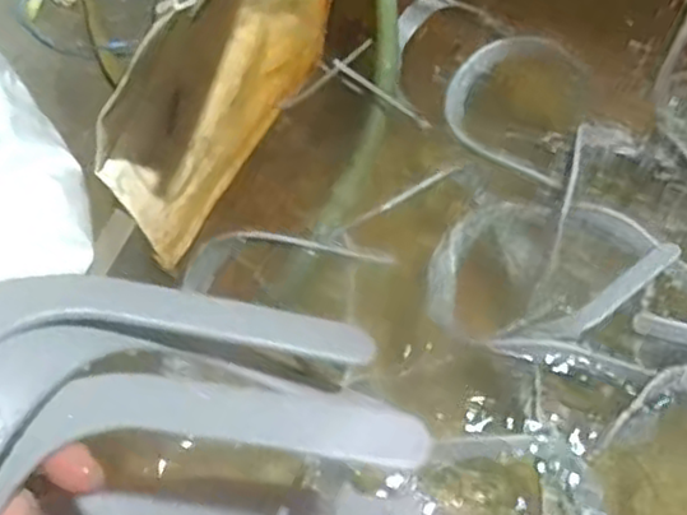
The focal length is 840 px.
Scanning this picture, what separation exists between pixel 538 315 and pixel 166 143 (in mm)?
343

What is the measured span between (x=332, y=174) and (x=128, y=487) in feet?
1.689

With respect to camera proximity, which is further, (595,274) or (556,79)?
(556,79)

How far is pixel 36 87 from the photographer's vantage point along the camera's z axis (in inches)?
39.61

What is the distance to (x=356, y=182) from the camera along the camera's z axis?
83.2 cm

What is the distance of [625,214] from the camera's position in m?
0.765

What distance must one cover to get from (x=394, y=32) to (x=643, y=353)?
14.79 inches

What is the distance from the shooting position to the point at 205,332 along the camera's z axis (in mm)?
320

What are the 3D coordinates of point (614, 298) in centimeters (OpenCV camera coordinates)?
(22.4, 3.4, 70.6)

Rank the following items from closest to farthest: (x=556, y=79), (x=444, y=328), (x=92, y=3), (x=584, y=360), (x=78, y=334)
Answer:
(x=78, y=334)
(x=584, y=360)
(x=444, y=328)
(x=556, y=79)
(x=92, y=3)

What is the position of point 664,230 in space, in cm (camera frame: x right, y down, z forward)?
(28.7, -2.4, 76.6)

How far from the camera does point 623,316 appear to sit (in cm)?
72.0

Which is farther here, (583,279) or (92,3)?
(92,3)

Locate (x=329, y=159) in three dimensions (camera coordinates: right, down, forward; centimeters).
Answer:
(-1.5, -10.2, 88.6)

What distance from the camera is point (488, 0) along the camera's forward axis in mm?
980

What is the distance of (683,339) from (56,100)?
73.1 cm

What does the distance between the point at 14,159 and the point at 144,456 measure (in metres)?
0.270

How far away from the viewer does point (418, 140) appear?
0.920m

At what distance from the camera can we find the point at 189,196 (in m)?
0.674

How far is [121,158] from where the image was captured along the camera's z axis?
2.072 ft

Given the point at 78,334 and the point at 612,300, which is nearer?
the point at 78,334

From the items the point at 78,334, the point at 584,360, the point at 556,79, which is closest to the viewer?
the point at 78,334

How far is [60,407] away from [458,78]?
2.016 feet
